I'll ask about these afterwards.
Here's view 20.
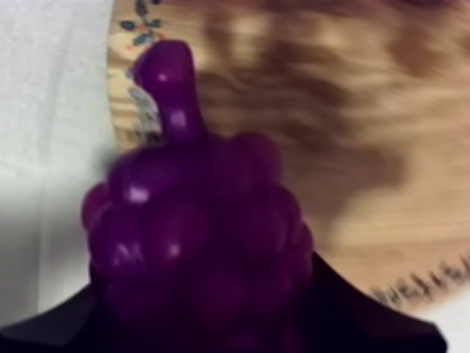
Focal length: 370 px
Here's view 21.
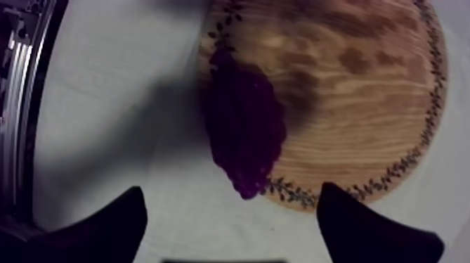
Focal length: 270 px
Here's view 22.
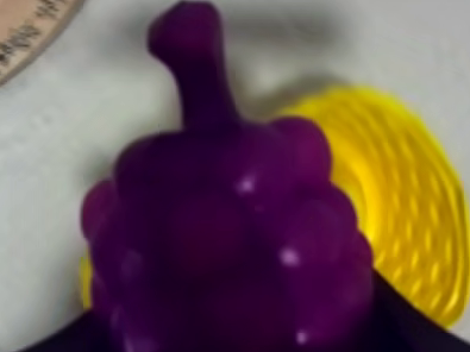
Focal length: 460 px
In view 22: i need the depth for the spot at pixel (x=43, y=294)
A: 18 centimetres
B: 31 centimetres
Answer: B
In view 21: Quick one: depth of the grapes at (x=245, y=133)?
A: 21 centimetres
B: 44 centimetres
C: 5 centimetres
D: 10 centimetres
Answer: A
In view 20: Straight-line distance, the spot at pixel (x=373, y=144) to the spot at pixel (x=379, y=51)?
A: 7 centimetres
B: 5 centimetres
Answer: B
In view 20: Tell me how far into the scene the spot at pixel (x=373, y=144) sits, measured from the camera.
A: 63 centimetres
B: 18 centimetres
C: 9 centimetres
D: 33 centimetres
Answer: B
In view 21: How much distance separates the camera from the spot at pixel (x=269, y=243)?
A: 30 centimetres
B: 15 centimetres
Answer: A
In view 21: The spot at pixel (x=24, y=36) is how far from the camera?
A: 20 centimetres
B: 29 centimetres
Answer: A
